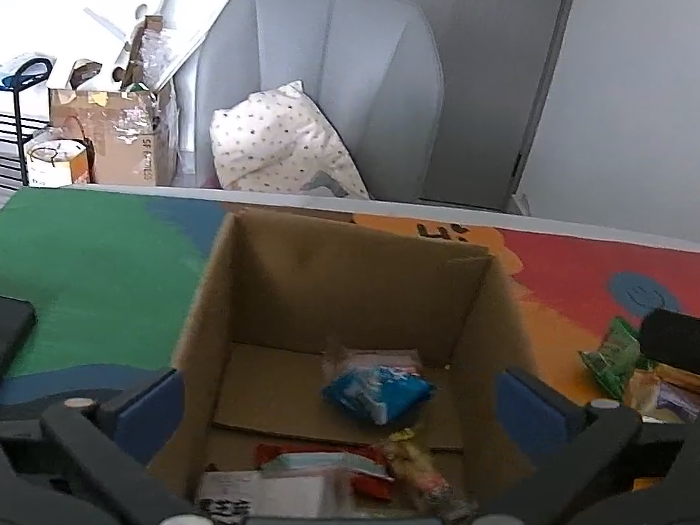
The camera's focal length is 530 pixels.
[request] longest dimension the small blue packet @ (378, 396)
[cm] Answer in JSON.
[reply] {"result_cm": 4.6}
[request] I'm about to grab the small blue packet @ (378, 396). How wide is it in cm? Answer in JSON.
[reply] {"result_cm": 3.2}
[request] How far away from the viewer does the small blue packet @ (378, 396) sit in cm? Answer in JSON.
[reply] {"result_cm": 28.0}
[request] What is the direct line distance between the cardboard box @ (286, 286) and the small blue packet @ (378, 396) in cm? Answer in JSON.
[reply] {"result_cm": 8.5}
